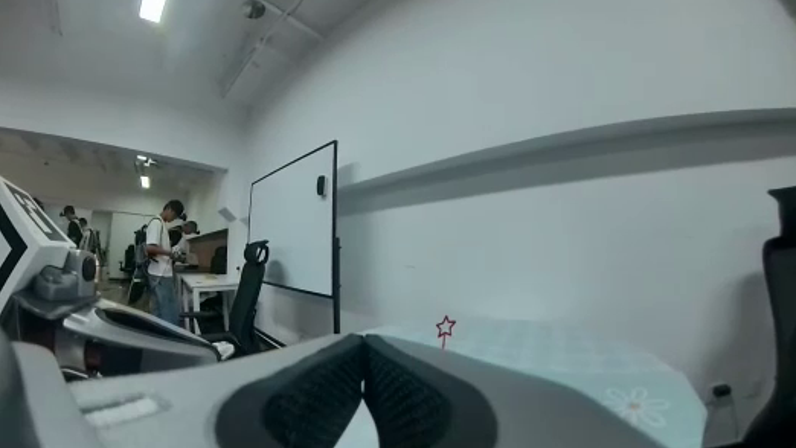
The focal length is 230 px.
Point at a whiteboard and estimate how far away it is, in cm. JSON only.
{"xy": [290, 215], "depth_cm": 153.5}
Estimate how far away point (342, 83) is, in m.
1.582
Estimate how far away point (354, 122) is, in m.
1.437
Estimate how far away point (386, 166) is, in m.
1.220
